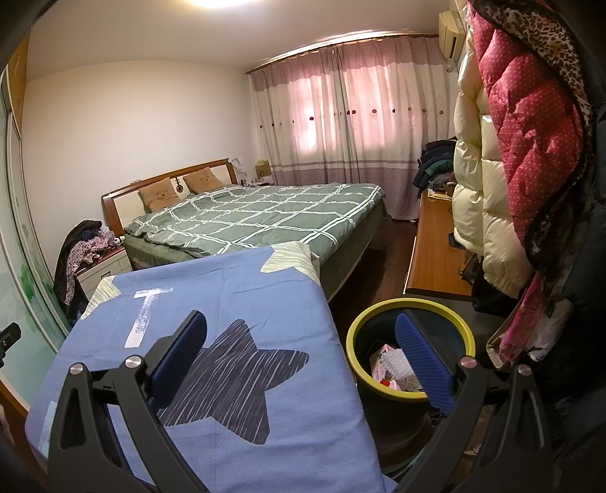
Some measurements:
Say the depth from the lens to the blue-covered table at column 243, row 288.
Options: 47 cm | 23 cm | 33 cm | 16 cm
47 cm
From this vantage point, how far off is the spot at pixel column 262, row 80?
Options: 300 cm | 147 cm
300 cm
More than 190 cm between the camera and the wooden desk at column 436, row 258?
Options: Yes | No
No
